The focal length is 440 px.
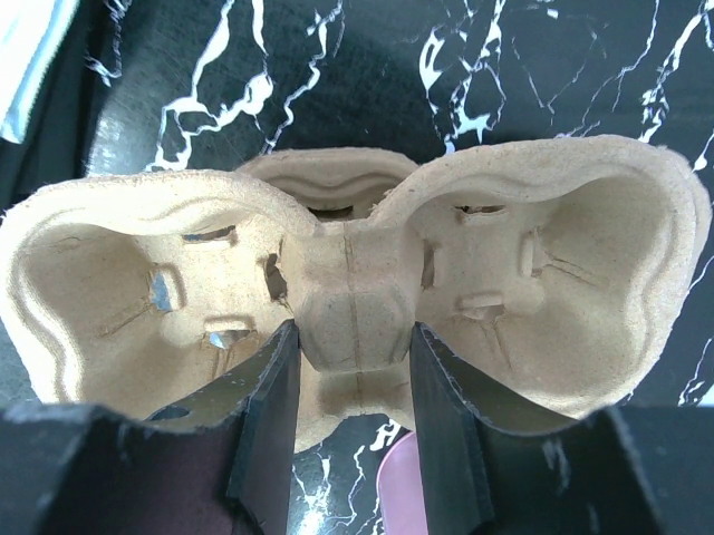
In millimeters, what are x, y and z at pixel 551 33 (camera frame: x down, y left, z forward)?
(-121, -97, 219)

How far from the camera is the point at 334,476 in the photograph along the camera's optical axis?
30.5 cm

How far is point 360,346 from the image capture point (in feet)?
0.450

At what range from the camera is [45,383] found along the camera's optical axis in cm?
13.7

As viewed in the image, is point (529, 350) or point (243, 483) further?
point (529, 350)

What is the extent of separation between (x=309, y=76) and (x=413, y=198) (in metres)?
0.129

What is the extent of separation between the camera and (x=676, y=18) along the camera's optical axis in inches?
8.75

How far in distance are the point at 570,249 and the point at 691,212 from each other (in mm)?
43

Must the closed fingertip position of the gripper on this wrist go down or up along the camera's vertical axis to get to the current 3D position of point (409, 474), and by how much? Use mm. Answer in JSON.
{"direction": "down", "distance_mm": 108}

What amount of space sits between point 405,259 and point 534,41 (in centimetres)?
15.9

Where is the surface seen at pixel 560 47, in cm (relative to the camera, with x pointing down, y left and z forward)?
(-11.5, -10.2, 22.2)

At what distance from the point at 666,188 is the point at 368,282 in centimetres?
8.9

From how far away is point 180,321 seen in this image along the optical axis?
0.578 ft

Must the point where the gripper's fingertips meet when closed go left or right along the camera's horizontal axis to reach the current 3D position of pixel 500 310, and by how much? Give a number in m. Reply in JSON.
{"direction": "right", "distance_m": 0.059}

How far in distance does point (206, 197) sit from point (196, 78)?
0.129m

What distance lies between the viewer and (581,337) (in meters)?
0.162

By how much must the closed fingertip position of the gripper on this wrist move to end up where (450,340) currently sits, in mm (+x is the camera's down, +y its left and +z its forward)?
(8, -38, 27)

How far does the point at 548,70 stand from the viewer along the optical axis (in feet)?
0.739

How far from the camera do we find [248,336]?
18.3 cm

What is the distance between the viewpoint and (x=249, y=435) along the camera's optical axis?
7.4cm

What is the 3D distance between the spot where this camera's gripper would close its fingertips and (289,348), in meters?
0.036

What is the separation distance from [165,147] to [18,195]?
71mm

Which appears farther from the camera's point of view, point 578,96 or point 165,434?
point 578,96

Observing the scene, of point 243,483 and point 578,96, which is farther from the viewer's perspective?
point 578,96

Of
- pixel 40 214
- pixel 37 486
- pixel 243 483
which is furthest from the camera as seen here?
pixel 40 214

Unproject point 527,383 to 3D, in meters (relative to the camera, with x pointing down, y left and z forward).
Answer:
(0.041, -0.060, 0.159)

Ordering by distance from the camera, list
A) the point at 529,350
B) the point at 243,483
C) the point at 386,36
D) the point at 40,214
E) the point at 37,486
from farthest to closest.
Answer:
the point at 386,36 → the point at 529,350 → the point at 40,214 → the point at 243,483 → the point at 37,486
